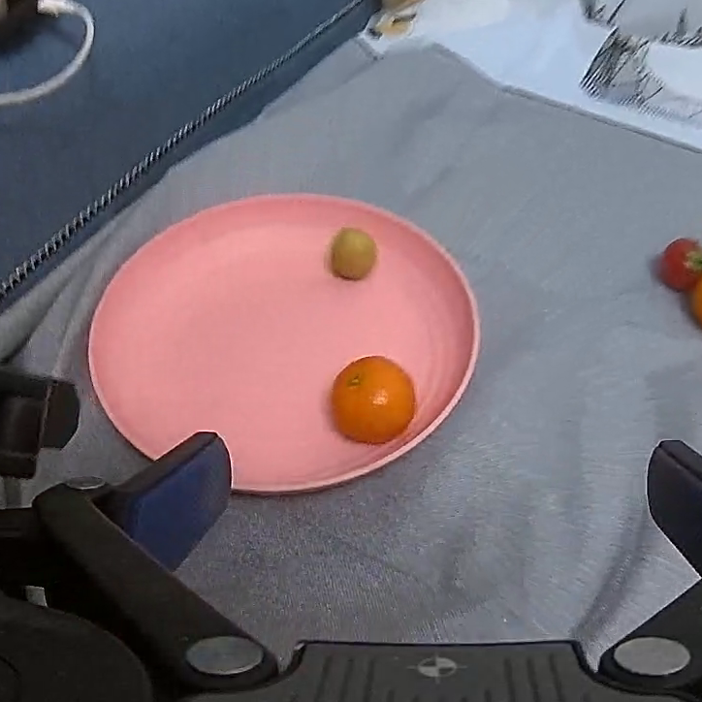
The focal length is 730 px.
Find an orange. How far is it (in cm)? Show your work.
Position in the image: (373, 398)
Endpoints: (373, 356), (373, 445)
Size in the image = 445 - 356 = 89 px
Real size ~ 4.1 cm
Distance = focal length * real size / size in the image = 730 * 4.1 / 89 = 33.6 cm
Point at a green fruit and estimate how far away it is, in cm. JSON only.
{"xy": [352, 254], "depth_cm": 40.0}
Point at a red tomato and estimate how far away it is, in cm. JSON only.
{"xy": [683, 262], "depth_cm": 42.1}
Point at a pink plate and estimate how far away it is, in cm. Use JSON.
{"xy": [215, 343], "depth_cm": 36.7}
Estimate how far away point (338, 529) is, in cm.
30.2
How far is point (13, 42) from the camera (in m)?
0.325
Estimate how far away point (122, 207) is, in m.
0.421
